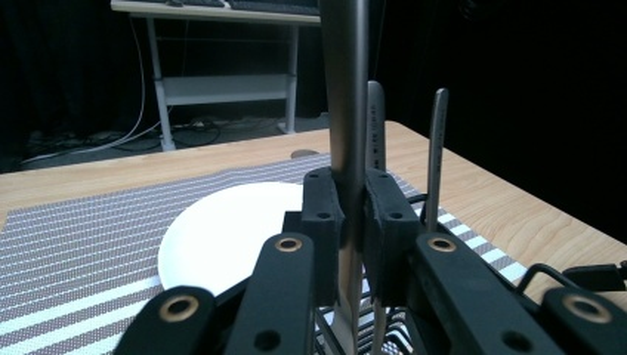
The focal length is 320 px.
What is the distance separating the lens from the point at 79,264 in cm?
28.1

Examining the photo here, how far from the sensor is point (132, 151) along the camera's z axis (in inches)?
65.81

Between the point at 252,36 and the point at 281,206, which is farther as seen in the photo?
the point at 252,36

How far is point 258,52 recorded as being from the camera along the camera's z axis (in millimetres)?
1903

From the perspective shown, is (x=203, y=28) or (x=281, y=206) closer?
(x=281, y=206)

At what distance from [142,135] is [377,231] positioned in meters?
2.012

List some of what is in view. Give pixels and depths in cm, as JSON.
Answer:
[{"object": "steel utensil", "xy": [346, 95], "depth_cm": 8.4}]

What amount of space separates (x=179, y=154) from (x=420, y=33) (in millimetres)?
1236

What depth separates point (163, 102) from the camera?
1617mm

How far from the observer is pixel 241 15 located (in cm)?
132.3

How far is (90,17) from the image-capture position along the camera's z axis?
60.08 inches

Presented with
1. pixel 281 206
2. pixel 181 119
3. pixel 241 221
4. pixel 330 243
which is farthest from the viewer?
pixel 181 119

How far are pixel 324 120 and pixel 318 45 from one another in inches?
20.16

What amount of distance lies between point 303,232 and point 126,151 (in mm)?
1868

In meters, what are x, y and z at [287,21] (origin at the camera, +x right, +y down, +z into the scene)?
(-0.116, -0.683, 1.396)

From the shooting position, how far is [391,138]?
59.0cm

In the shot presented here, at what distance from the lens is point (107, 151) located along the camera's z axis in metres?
1.646

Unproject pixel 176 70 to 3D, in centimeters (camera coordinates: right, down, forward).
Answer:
(-76.3, -59.9, 177.4)
